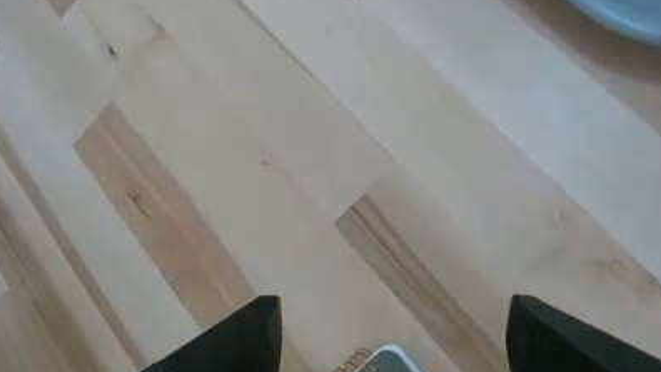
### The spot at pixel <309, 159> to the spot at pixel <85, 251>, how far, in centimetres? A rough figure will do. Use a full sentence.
The distance from the spot at pixel <309, 159> to the spot at pixel <85, 251> is 14 cm.

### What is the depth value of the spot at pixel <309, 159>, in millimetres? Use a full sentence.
Measured from the camera, the spot at pixel <309, 159> is 276 mm away.

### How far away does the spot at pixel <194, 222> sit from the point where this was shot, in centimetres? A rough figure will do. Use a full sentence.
The estimated depth of the spot at pixel <194, 222> from the camera is 29 cm.

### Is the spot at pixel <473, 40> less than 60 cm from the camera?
yes

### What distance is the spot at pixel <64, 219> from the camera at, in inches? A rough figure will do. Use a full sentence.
The z-distance from the camera to the spot at pixel <64, 219> is 13 in.

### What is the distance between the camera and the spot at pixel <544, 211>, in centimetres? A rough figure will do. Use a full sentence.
The z-distance from the camera to the spot at pixel <544, 211> is 24 cm.

